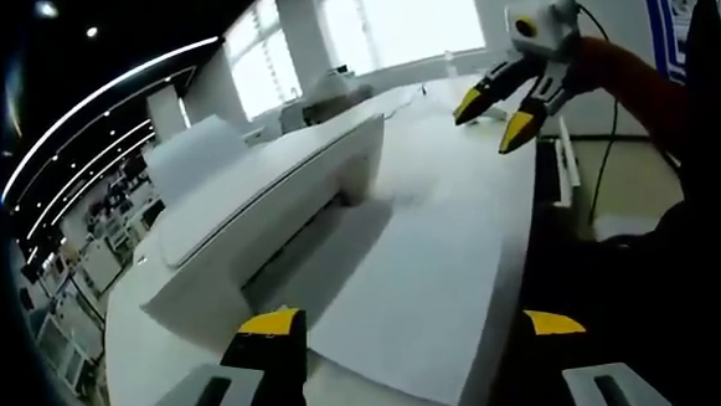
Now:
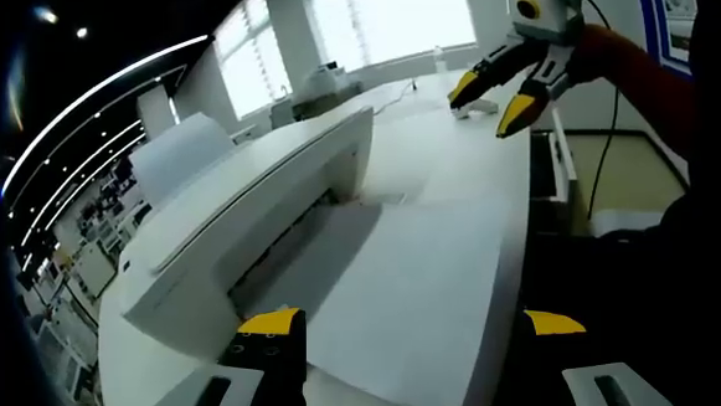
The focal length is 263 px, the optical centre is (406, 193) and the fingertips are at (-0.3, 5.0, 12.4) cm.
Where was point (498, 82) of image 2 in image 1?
[500, 97]
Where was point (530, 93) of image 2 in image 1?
[529, 111]
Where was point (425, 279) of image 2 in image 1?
[430, 278]
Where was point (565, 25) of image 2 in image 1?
[561, 42]
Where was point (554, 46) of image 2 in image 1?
[551, 62]
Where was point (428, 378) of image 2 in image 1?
[431, 368]
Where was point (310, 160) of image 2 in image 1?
[325, 164]
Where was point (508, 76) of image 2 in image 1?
[509, 91]
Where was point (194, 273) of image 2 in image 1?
[210, 269]
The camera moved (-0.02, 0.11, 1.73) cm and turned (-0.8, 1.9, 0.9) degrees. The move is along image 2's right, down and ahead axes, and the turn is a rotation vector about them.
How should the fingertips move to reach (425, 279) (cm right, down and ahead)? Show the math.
In image 1: (430, 278)
Lens distortion: small
Without the rotation = (430, 278) rotated by (0.8, -1.9, -0.9) degrees = (422, 273)
Parallax in y = 273 - 279 = -6 px, too small to triangulate
Depth by eye ≈ 21.8 cm
Right of the camera ≈ 1.7 cm
Down from the camera ≈ 7.4 cm
Offset = (right, down, depth) - fingertips = (1.7, 7.4, 21.8) - (-0.3, 5.0, 12.4) = (2.0, 2.4, 9.4) cm
Between the fingers? no
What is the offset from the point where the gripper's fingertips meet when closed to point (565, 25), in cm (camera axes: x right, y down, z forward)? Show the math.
In image 1: (561, 42)
Lens distortion: too large to triangulate
Depth by eye ≈ 16.9 cm
Right of the camera ≈ 14.5 cm
Down from the camera ≈ -15.3 cm
Offset = (right, down, depth) - fingertips = (14.5, -15.3, 16.9) - (-0.3, 5.0, 12.4) = (14.8, -20.3, 4.5) cm
Between the fingers? no
